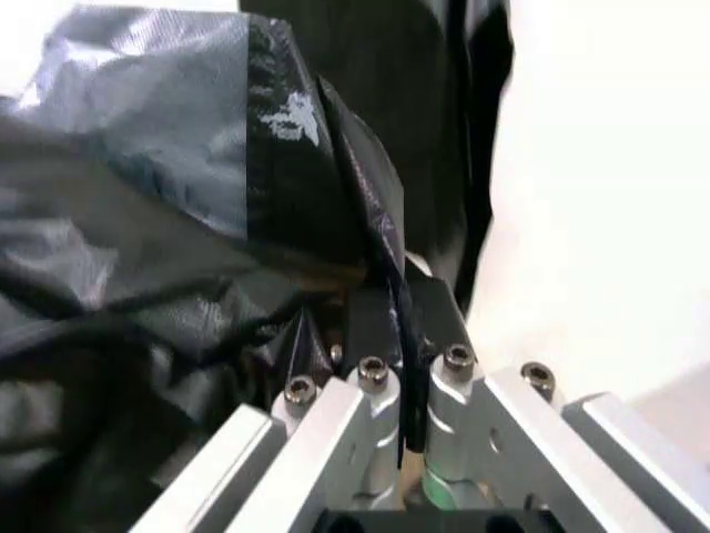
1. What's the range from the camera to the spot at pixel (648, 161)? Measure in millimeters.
323
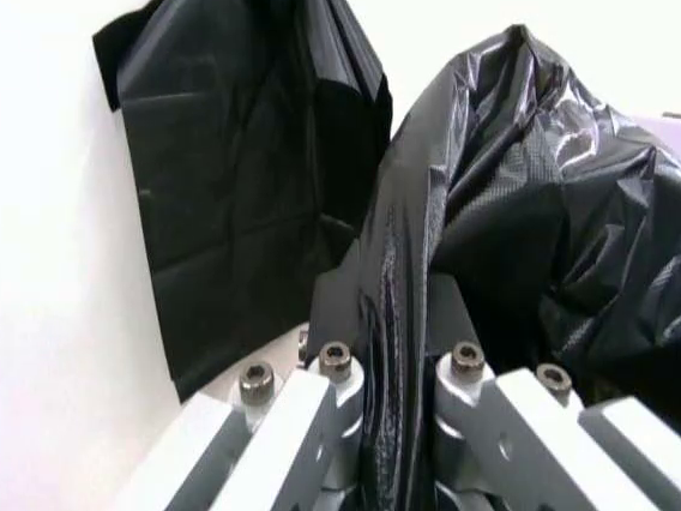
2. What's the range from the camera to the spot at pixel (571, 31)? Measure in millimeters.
649
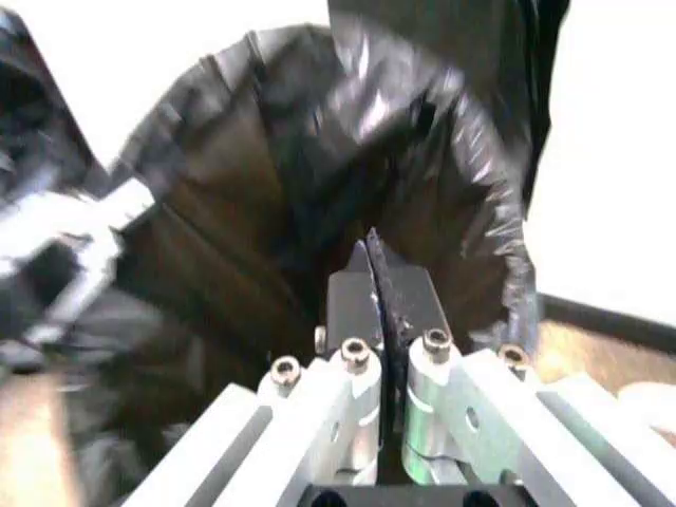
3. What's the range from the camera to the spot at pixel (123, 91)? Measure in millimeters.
650
